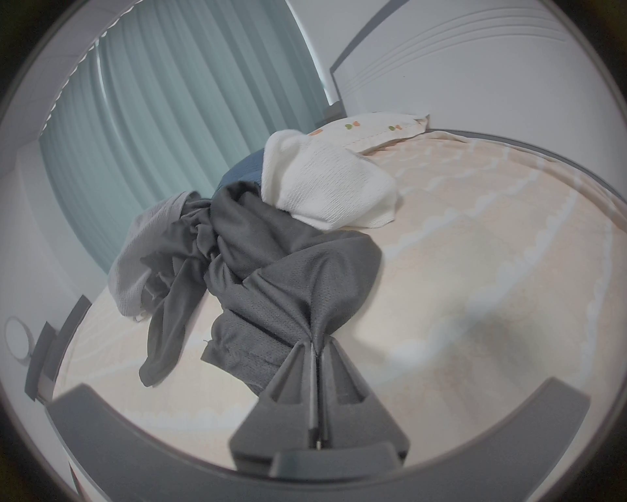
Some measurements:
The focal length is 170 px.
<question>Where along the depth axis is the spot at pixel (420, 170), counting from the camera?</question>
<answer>23.5 centimetres.</answer>
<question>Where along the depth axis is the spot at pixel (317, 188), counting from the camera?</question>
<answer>15.5 centimetres.</answer>
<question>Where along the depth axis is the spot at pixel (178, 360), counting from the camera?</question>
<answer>11.8 centimetres.</answer>
